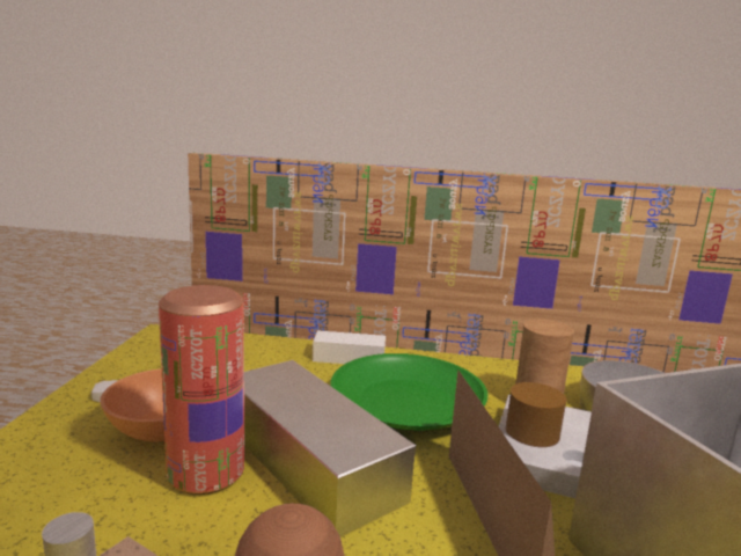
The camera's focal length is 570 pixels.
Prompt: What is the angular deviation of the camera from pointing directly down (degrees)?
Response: 74

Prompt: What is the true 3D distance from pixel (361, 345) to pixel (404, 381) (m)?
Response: 0.062

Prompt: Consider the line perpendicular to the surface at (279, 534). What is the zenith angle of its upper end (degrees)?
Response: 23

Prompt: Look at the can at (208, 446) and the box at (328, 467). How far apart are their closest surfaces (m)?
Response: 0.012

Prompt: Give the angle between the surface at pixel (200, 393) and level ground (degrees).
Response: 90

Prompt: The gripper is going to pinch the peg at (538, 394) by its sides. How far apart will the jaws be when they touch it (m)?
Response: 0.042

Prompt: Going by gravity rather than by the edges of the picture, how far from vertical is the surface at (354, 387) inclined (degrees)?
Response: 63

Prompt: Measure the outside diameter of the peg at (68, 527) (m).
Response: 0.019

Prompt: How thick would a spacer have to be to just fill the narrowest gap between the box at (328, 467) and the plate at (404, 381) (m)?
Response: 0.020

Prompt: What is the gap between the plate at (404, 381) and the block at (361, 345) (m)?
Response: 0.010

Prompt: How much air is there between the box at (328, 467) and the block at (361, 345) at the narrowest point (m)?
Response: 0.098

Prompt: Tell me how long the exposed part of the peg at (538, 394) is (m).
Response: 0.033

